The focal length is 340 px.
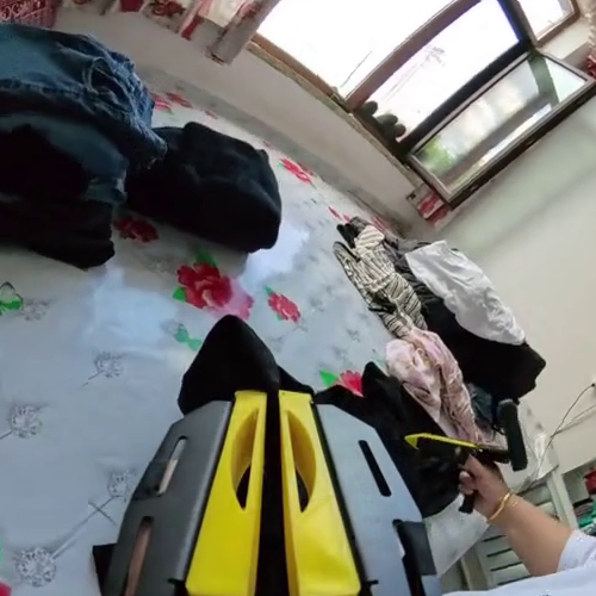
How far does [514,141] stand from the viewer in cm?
217.0

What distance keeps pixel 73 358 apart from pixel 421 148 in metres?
3.00

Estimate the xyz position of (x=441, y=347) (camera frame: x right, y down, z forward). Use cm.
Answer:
(45.3, 13.7, 100.0)

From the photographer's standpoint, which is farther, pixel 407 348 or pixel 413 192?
pixel 413 192

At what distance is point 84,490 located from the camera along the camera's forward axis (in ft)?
0.85

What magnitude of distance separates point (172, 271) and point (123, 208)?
19.4cm

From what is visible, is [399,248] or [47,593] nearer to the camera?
[47,593]

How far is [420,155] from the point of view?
107.38 inches

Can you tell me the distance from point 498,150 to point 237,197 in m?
2.77

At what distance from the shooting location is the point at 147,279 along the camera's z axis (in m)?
0.55

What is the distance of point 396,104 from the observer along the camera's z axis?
243.0 centimetres

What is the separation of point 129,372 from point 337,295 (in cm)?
71.5

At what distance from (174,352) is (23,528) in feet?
1.03

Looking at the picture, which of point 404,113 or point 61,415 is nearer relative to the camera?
point 61,415

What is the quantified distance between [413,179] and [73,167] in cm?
266.0

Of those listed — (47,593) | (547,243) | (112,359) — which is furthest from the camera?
(547,243)

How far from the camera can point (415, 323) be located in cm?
124.1

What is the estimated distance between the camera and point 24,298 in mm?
364

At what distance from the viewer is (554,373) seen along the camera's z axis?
200.3 centimetres

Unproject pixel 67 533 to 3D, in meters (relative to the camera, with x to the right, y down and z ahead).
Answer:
(-0.227, 0.210, 0.217)

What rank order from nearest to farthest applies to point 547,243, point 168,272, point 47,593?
point 47,593 < point 168,272 < point 547,243

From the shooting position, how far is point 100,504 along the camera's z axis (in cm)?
26.1

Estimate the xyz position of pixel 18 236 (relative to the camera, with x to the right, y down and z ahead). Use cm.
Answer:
(-40.3, -12.0, 39.8)
